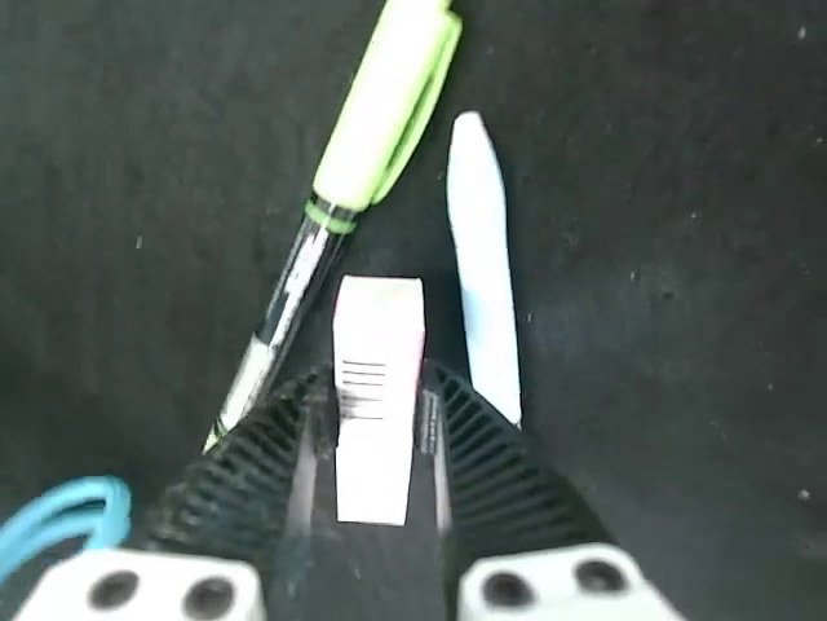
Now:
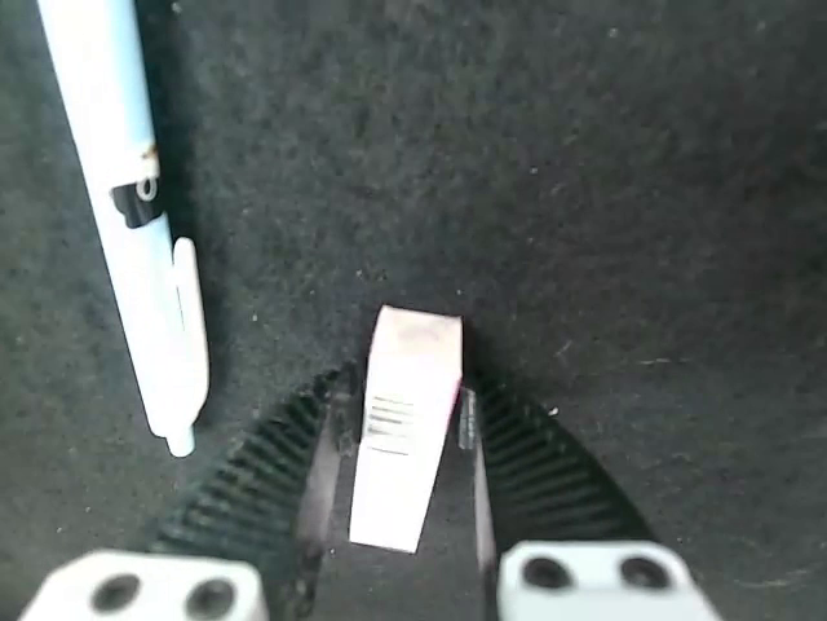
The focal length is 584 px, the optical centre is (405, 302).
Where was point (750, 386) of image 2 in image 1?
out of view
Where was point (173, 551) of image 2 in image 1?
on the gripper
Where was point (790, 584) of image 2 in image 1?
out of view
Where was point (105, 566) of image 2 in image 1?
on the gripper
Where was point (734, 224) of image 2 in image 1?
out of view
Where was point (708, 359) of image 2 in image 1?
out of view
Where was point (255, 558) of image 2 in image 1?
on the gripper
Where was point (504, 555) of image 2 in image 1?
on the gripper
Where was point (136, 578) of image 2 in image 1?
on the gripper
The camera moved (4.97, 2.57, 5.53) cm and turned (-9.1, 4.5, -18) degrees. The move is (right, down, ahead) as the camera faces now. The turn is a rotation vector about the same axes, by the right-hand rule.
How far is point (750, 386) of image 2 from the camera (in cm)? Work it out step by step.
In image 1: out of view, so can't triangulate
Depth by eye ≈ 10.6 cm
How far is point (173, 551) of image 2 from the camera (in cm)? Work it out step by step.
In image 1: it moves with the camera, so can't triangulate
Depth by eye ≈ 8.1 cm
